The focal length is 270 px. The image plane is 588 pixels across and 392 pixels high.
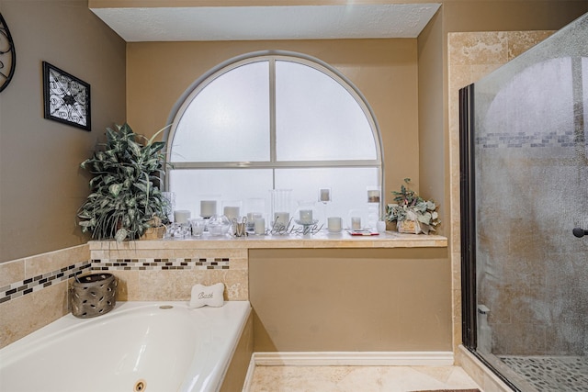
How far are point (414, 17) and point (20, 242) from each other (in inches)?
108

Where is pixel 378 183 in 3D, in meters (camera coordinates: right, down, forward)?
(0.72, -0.11, 2.32)

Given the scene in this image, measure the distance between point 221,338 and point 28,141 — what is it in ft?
4.58

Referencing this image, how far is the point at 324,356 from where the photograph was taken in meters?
1.83

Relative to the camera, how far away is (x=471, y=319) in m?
1.75

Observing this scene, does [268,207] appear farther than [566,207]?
Yes

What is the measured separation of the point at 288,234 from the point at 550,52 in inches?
70.3

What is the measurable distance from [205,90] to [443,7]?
1.86 m

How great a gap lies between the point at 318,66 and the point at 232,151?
1.02m

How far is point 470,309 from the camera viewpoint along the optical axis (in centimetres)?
176

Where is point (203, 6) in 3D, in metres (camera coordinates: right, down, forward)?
(-0.60, -1.25, 1.82)

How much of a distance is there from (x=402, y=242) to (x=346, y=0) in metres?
1.64

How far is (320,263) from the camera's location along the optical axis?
183 cm

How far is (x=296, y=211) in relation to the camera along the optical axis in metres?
2.30

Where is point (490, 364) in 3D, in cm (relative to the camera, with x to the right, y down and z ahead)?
(114, 98, 159)

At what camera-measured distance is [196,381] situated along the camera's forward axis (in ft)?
3.34

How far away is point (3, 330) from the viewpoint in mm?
1274

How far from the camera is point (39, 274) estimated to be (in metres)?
1.45

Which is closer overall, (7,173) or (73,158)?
(7,173)

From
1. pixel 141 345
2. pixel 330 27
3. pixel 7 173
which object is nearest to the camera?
pixel 7 173

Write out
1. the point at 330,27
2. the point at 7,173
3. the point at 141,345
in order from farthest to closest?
1. the point at 330,27
2. the point at 141,345
3. the point at 7,173

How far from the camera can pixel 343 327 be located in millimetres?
1843
